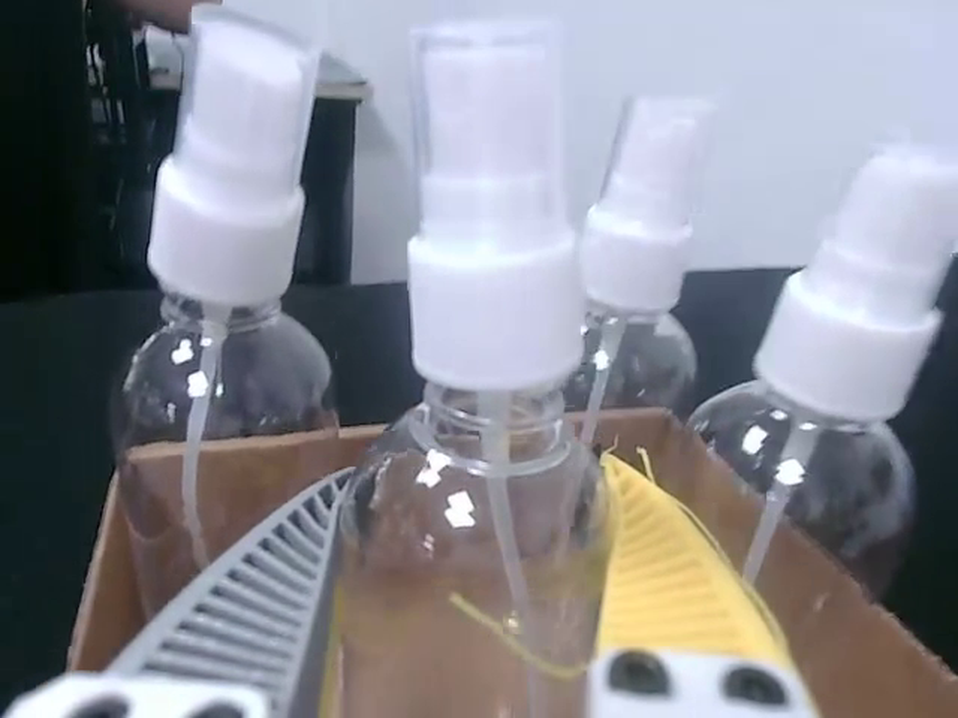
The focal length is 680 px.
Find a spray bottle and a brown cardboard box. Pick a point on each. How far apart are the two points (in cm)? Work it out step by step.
Spray bottle: at (639, 355), depth ≈ 13.7 cm
Brown cardboard box: at (903, 684), depth ≈ 12.9 cm
Gap in the image plane ≈ 7.9 cm
Depth gap = 13.7 − 12.9 = 0.8 cm
Distance = √(gap in the image plane² + depth gap²) = √(7.9² + 0.8²) = 7.9 cm
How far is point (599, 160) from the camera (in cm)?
118.1
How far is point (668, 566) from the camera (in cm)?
9.4
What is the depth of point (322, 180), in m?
1.803
